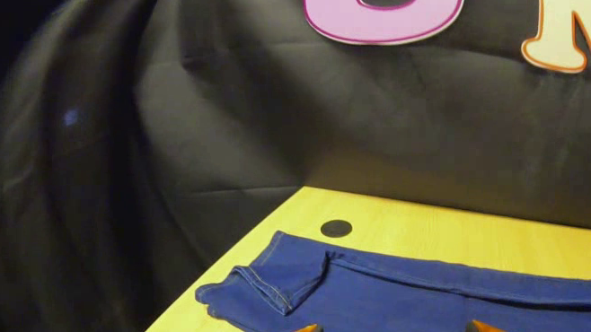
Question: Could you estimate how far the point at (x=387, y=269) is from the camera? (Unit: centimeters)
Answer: The camera is 36.5 cm from the point at (x=387, y=269).

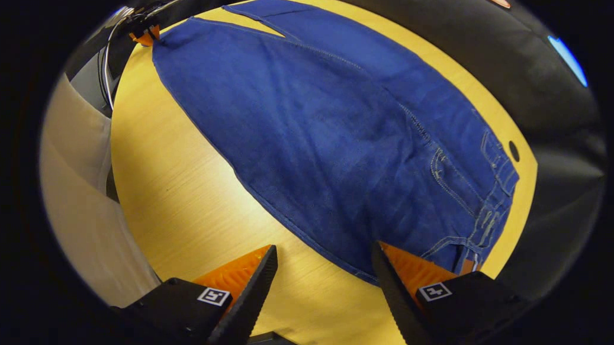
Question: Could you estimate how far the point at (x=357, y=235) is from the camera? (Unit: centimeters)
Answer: The camera is 14.7 cm from the point at (x=357, y=235).

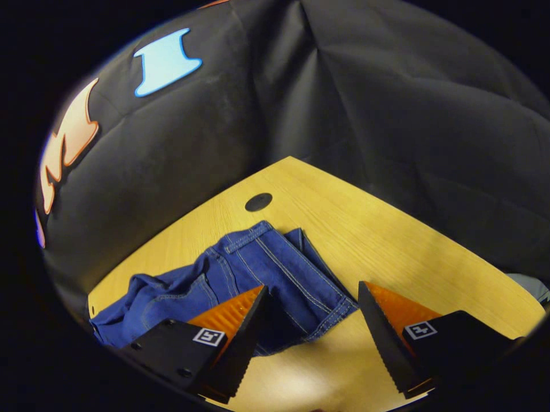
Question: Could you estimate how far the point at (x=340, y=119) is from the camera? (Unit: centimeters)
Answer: The camera is 57.0 cm from the point at (x=340, y=119).

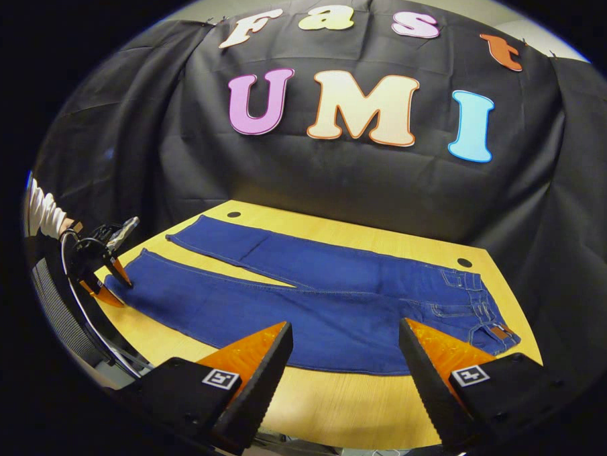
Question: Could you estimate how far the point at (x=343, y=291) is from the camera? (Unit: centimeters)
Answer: The camera is 41.1 cm from the point at (x=343, y=291).

